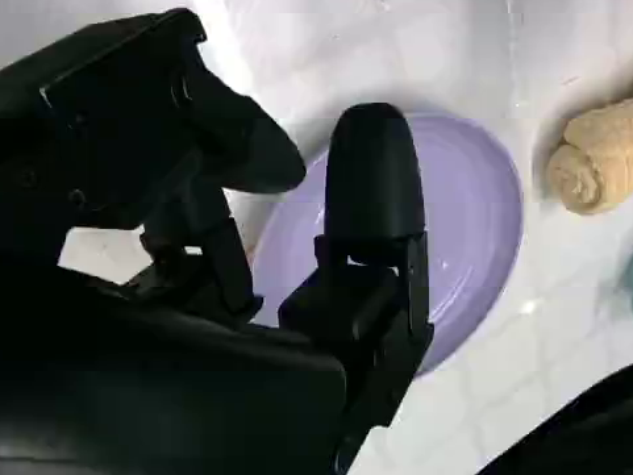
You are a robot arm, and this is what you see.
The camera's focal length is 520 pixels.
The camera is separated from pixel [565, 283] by 17.4 inches.
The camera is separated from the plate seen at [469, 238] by 14.4 inches.
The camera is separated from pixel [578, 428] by 34.0 inches.
